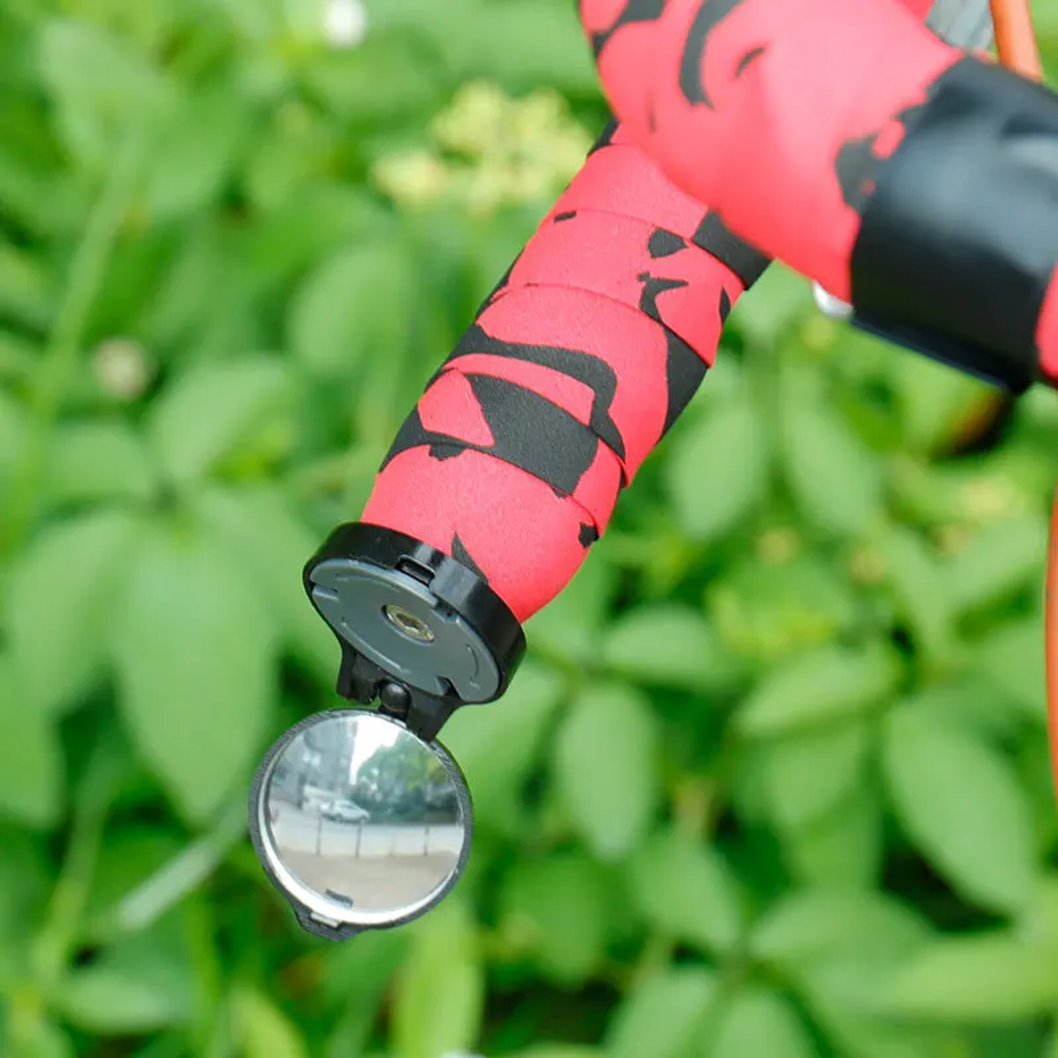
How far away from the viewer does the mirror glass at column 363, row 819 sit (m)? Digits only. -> 0.293
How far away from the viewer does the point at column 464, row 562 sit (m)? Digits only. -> 0.277
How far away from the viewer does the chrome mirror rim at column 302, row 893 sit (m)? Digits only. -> 0.293
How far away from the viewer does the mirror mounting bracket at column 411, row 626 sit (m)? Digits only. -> 0.283
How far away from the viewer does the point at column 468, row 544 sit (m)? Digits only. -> 0.278
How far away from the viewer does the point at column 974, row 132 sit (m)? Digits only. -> 0.230
